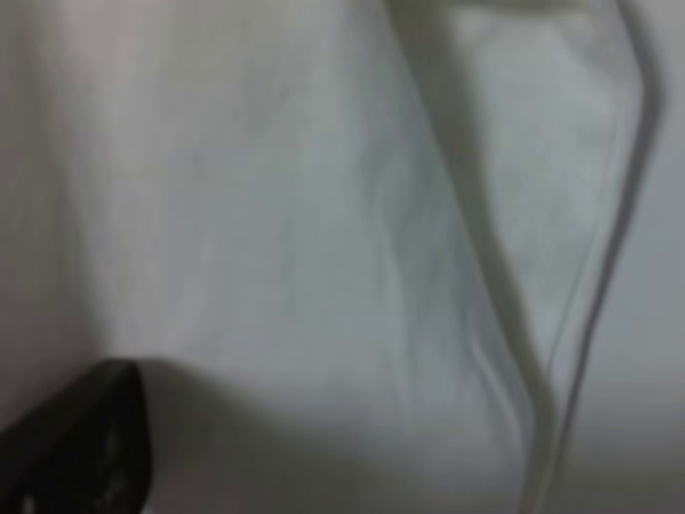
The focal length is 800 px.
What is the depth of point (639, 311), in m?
0.136
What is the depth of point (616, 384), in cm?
13.8
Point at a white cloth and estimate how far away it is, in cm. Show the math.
Location: (278, 74)
Endpoints: (76, 211), (616, 211)
Size in pixels = 616 - 76 = 540 px
Actual size ~ 8.5 cm
Distance = focal length * actual size / size in pixels = 800 * 8.5 / 540 = 12.6 cm
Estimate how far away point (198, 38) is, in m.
0.121
